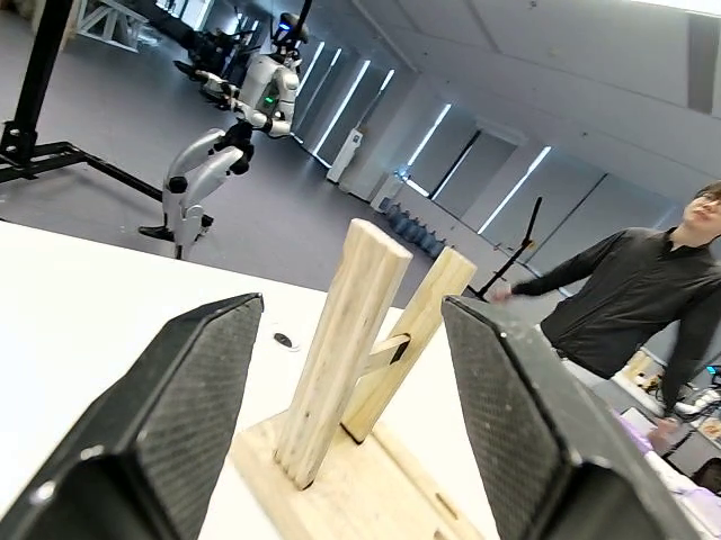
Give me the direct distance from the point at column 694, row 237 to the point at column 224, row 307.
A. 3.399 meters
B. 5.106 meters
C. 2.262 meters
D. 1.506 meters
D
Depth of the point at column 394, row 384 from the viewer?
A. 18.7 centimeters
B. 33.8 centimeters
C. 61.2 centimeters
B
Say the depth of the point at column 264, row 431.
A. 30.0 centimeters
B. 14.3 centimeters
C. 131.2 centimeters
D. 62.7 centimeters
A
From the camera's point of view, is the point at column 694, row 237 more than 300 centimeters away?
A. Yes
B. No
B
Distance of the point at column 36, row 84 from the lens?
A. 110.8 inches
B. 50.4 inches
B
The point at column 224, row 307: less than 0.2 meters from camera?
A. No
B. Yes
B
